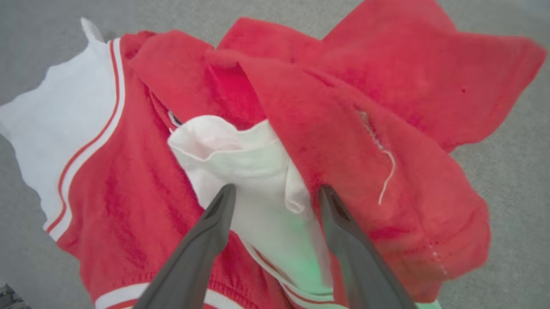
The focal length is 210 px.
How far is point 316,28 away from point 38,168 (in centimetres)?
25.2

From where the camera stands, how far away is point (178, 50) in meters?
0.127

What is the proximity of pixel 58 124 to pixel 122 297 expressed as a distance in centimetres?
14.7

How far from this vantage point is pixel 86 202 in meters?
0.132

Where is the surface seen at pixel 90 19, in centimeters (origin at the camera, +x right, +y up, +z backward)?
(-17.3, 12.7, -18.9)

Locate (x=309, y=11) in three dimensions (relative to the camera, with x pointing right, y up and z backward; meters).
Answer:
(0.030, 0.123, -0.180)

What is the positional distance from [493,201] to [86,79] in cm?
31.8

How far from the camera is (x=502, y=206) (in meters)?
0.135

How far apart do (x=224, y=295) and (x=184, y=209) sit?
56 millimetres

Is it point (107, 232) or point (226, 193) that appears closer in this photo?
point (226, 193)

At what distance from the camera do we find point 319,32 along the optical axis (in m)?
0.173

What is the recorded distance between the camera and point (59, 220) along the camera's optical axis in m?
0.144

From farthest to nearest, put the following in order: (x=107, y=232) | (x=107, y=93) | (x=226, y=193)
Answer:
1. (x=107, y=93)
2. (x=107, y=232)
3. (x=226, y=193)

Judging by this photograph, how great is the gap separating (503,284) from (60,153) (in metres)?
0.325

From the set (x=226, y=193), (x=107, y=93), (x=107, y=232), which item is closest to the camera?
(x=226, y=193)

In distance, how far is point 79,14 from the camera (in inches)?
7.59

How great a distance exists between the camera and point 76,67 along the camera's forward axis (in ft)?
0.572

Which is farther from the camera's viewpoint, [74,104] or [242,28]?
[74,104]

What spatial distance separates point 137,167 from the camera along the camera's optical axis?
13.5 centimetres

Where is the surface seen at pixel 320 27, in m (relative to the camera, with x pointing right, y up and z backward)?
(0.038, 0.105, -0.174)

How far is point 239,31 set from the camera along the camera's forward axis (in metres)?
0.136

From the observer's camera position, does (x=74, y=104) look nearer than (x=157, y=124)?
No
